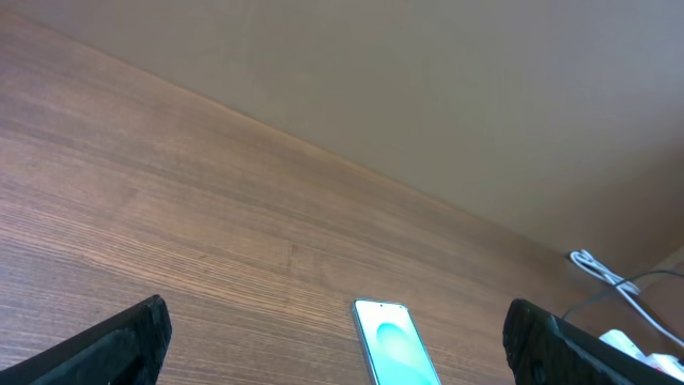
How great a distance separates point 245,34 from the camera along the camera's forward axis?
0.521 m

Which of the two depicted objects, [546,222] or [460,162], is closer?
[460,162]

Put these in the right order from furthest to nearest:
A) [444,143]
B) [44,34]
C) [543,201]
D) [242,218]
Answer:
[543,201], [444,143], [44,34], [242,218]

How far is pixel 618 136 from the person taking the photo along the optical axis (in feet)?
2.191

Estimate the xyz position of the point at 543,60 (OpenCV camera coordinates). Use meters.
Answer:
(0.338, -0.224, 0.576)

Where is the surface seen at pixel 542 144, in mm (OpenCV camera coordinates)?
(387, -94, 666)

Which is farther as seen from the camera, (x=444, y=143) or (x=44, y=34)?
(x=444, y=143)

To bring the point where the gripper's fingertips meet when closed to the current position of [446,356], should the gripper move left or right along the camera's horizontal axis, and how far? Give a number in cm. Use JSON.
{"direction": "right", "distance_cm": 11.0}

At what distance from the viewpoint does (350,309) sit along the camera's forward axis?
34.8 centimetres

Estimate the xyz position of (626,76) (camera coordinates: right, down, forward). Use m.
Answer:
(0.501, -0.206, 0.602)

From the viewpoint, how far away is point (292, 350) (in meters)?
0.280

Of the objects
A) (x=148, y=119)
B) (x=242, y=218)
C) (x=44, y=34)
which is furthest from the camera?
(x=44, y=34)

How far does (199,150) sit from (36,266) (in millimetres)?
233

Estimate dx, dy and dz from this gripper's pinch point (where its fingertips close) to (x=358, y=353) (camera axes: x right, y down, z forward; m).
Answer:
(0.015, 0.110, 0.215)

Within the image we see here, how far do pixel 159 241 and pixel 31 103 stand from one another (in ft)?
0.724

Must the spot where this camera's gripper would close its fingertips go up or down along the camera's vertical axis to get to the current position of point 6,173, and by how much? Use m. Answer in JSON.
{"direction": "up", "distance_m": 0.050}

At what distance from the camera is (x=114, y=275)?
10.09 inches

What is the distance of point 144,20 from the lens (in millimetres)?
500

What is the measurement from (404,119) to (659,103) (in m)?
0.481

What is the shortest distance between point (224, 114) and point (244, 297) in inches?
13.67

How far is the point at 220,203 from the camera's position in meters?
0.378

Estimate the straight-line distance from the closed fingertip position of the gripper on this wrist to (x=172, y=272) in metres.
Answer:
0.235

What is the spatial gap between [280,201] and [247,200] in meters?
0.045

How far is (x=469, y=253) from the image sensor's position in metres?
0.586

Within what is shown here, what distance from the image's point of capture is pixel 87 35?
50.4 centimetres

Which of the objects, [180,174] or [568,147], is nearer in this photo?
[180,174]

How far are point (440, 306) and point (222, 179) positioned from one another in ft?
1.013
